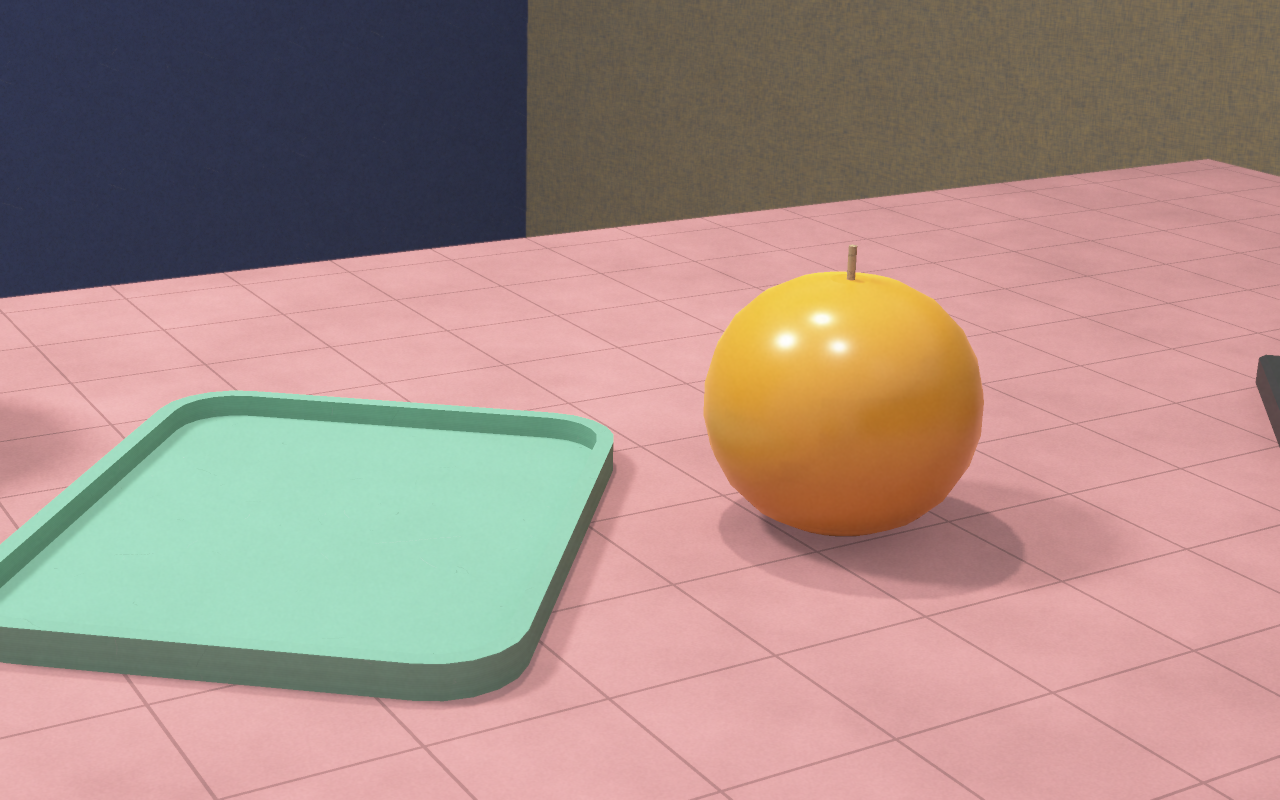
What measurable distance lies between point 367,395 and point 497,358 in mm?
65

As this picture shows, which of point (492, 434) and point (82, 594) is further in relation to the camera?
point (492, 434)

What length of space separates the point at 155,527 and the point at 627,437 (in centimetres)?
16.9

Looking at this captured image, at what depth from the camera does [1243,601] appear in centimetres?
53.5

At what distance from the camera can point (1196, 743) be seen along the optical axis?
45.6 cm

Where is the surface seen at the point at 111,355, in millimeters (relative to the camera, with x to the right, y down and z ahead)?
(-202, -17, 721)

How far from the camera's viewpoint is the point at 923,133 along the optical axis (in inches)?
129.51

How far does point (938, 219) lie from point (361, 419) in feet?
1.39

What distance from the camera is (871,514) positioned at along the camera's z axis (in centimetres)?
54.5

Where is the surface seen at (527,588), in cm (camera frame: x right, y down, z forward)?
(-3.0, 5.1, 50.6)

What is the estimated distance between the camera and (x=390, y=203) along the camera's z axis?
362.0 cm

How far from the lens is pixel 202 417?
0.65 m

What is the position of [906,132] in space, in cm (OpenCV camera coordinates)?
(46.8, -46.9, 331.1)

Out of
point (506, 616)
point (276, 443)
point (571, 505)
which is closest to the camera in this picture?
point (506, 616)

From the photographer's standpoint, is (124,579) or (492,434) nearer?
(124,579)

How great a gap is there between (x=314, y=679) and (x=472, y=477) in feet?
0.47

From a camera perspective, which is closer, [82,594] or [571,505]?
[82,594]

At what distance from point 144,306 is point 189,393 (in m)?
0.12

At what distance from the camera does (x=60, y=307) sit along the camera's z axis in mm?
780

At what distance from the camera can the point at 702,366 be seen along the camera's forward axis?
2.389ft

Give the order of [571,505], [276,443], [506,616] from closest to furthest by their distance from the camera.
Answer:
[506,616]
[571,505]
[276,443]

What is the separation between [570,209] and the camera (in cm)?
385.3

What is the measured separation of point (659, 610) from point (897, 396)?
0.295 ft
